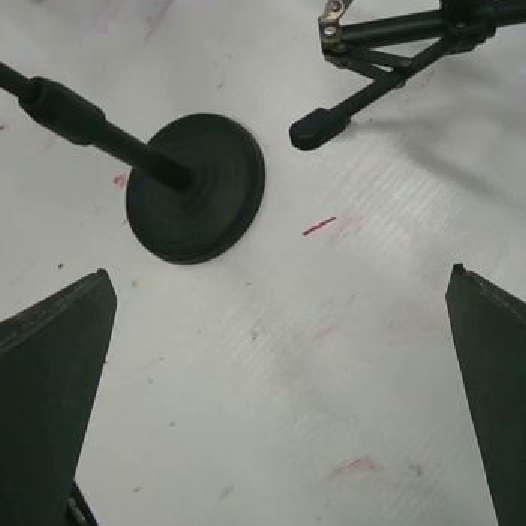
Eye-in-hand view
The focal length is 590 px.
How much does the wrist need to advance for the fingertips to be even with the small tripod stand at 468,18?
Close to 17.0 centimeters.
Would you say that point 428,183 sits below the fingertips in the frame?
No.
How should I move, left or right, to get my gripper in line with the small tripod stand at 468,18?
Right, I think.
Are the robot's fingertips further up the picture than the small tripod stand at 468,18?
No.
